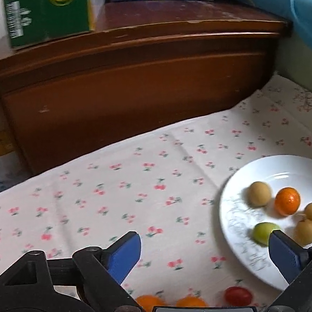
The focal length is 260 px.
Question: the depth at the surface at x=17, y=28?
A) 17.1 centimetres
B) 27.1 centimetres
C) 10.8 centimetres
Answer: B

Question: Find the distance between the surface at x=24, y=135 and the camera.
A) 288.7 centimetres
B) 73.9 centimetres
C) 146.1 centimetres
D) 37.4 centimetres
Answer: D

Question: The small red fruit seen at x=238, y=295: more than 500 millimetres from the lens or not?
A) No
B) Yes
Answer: A

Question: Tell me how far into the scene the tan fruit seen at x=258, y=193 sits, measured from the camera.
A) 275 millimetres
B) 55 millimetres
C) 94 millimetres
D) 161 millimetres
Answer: A

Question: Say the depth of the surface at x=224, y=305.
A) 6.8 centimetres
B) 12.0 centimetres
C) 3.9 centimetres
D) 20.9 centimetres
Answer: D

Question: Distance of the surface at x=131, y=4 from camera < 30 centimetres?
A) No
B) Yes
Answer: A

